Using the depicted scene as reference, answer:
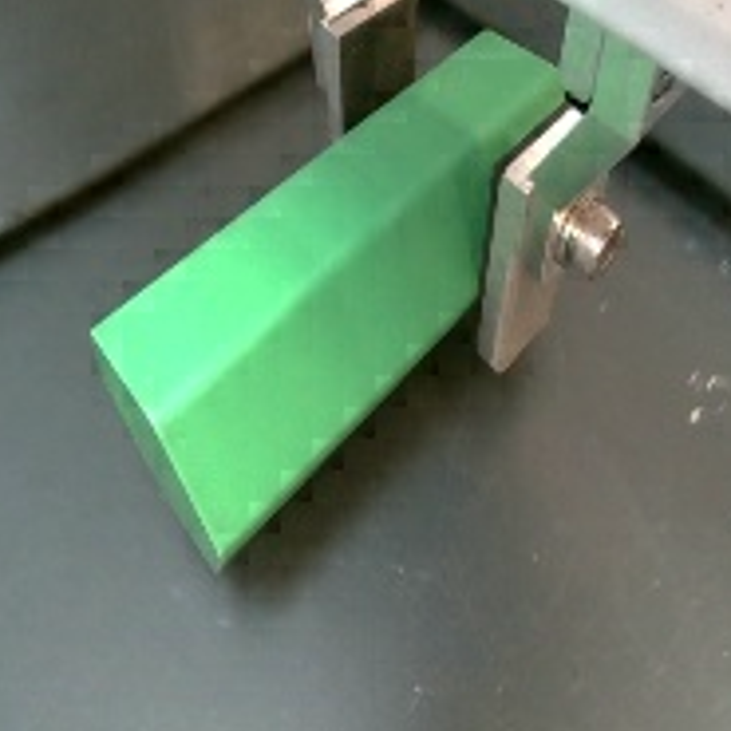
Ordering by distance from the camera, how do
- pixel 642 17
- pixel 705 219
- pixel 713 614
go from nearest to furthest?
pixel 642 17, pixel 713 614, pixel 705 219

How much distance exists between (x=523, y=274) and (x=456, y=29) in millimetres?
130

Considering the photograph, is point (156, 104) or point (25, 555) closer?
point (25, 555)

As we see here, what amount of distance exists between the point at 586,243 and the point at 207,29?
0.452 feet

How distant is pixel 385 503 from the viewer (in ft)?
0.45

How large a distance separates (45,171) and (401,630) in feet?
0.46

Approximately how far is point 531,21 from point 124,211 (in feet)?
0.46

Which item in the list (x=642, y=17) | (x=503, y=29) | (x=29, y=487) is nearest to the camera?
(x=642, y=17)

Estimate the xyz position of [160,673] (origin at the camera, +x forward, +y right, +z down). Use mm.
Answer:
(121, -40, 45)

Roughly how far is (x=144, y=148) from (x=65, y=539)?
9.6cm

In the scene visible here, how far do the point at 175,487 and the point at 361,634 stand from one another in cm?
4.2

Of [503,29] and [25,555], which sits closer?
[25,555]

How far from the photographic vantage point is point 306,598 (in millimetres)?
126

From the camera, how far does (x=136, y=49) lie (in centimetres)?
18.9

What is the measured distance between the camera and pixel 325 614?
0.408 feet

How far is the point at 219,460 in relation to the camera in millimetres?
107

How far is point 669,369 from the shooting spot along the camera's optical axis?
149 millimetres

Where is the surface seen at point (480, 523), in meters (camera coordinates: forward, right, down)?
(0.132, 0.025, 0.026)

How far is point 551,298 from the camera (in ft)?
0.45

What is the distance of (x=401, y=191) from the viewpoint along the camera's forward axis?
0.12 metres

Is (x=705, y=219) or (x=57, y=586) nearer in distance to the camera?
(x=57, y=586)

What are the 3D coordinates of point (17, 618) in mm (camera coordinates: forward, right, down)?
(128, -71, 39)

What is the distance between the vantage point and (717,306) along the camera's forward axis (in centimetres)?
15.8
